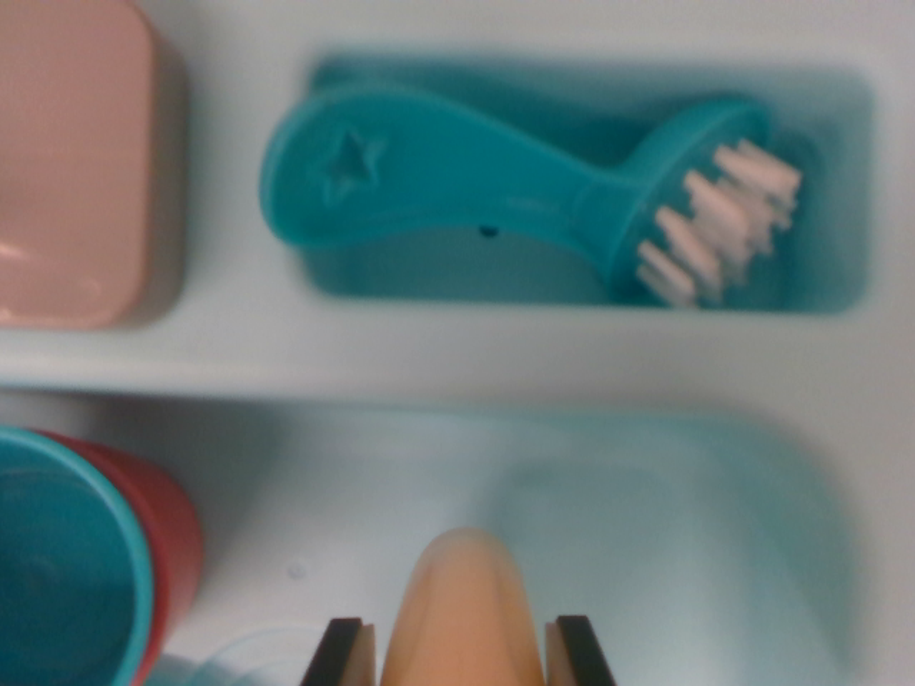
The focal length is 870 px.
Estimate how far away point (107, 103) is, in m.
0.129
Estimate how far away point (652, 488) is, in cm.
20.5
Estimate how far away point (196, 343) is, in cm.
14.1
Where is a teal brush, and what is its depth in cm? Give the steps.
Position in the image: (366, 163)
Opposite edges: (262, 184), (793, 206)
Apparent size = √((793 - 262)² + (206 - 184)²) = 531 px
True size ≈ 9.2 cm
Distance from the camera = focal length × true size / apparent size = 870 × 9.2 / 531 = 15.1 cm
